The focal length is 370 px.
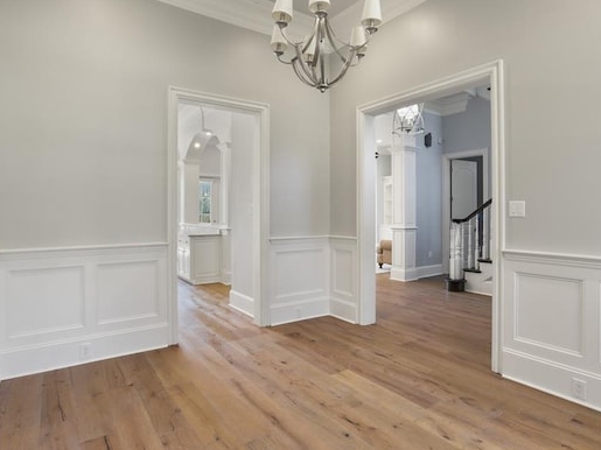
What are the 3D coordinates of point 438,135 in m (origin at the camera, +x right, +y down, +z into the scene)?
(2.79, -1.81, 7.39)

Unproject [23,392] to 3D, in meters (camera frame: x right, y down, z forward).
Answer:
(-1.88, 1.14, 2.66)

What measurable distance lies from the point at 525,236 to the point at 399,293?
3284 mm

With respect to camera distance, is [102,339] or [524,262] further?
[102,339]

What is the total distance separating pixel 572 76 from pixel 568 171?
62cm

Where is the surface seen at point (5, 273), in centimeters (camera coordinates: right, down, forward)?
(-219, 36, 290)

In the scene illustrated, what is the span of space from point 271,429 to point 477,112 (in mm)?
6739

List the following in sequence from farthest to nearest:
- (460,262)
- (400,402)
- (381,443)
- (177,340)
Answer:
1. (460,262)
2. (177,340)
3. (400,402)
4. (381,443)

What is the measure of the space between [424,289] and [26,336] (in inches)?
199

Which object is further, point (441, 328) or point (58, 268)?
point (441, 328)

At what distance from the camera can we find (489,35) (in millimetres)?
2772

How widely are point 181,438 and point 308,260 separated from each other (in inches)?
98.9

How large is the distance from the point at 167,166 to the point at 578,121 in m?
3.23

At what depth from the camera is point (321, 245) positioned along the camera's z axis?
442cm

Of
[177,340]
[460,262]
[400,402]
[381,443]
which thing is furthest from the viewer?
[460,262]

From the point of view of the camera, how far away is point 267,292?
161 inches

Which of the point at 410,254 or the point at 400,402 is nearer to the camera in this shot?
the point at 400,402

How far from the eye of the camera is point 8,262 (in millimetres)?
2911

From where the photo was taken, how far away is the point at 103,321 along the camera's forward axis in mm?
3249

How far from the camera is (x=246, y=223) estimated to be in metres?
4.69

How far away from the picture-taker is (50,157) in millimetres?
3025

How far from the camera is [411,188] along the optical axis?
6.88 meters

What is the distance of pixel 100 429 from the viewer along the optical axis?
7.20 ft
